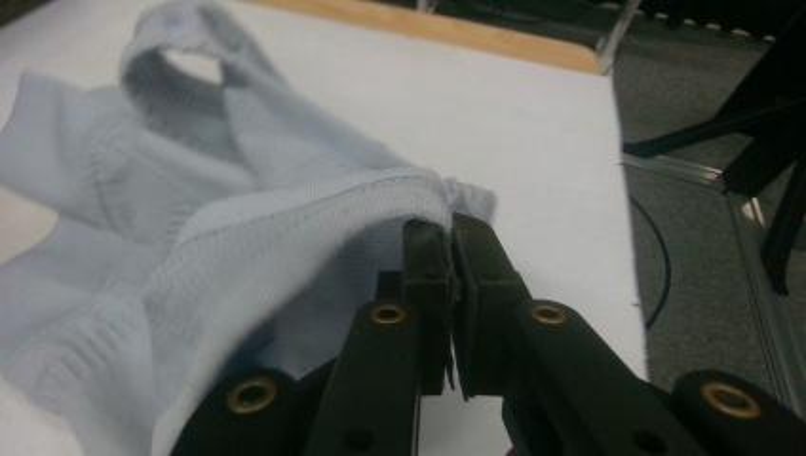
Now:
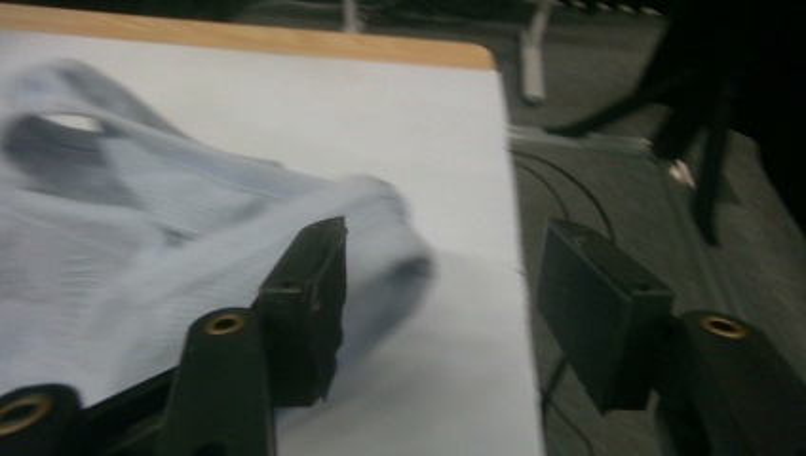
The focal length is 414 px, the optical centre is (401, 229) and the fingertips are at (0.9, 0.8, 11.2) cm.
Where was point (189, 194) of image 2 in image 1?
[300, 162]
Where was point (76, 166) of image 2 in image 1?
[190, 112]
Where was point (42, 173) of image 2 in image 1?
[155, 113]
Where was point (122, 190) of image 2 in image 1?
[236, 147]
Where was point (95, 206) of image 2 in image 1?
[209, 159]
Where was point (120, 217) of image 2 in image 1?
[232, 177]
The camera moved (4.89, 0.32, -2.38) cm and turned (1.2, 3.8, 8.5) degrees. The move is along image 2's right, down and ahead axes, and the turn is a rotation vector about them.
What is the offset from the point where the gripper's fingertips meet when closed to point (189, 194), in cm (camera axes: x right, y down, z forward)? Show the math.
Same point in image 1: (300, 162)
Lens distortion: small
Corrected for the turn = (300, 162) rotated by (-1.2, -3.8, -8.5) degrees = (262, 188)
Parallax in x = 262 - 189 = 73 px
Pixels from centre = 262 - 401 = -139 px
Depth = (focal length · move right - pixels from centre · move ahead) / parallax = (414 · 4.89 - (-139) · (-2.38)) / 73 = (2024.46 - 330.82) / 73 = 1693.64 / 73 = 23.2 cm
Right of the camera = (x - centre x) · depth / focal length = (189 - 401) · 23.2 / 414 = -11.9 cm
Down from the camera = (y - centre y) · depth / focal length = (194 - 229) · 23.2 / 414 = -2.0 cm
Offset = (right, down, depth) - fingertips = (-11.9, -2.0, 23.2) - (0.9, 0.8, 11.2) = (-12.8, -2.8, 12.0) cm
Would the fingertips close on that exact spot? no
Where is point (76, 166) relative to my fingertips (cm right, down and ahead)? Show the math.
Same point in image 1: (190, 112)
Lens distortion: small
Corrected for the turn = (190, 112) rotated by (-1.2, -3.8, -8.5) degrees = (140, 153)
Parallax in x = 140 - 76 = 64 px
Pixels from centre = 140 - 401 = -261 px
Depth = (focal length · move right - pixels from centre · move ahead) / parallax = (414 · 4.89 - (-261) · (-2.38)) / 64 = (2024.46 - 621.18) / 64 = 1403.28 / 64 = 21.9 cm
Right of the camera ≈ -17.4 cm
Down from the camera ≈ -3.4 cm
Offset = (right, down, depth) - fingertips = (-17.4, -3.4, 21.9) - (0.9, 0.8, 11.2) = (-18.3, -4.2, 10.7) cm
Would the fingertips close on that exact spot? no
